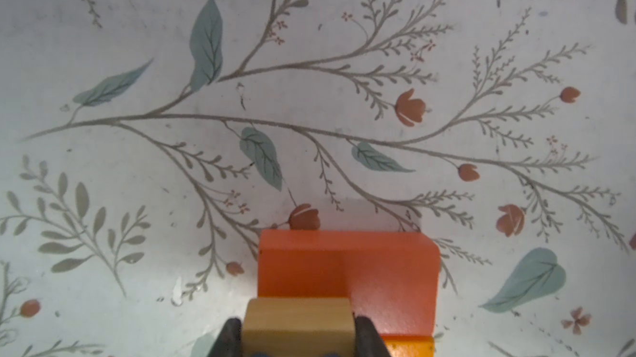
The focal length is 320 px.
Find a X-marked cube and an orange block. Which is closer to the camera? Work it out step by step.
X-marked cube: at (297, 333), depth ≈ 8.2 cm
Orange block: at (380, 270), depth ≈ 10.6 cm
Comparison: 8.2 < 10.6
Closer: X-marked cube
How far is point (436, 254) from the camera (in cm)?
10.6
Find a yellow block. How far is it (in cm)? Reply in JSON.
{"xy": [412, 350], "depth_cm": 11.0}
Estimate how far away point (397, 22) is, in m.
0.11
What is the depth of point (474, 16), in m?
0.11
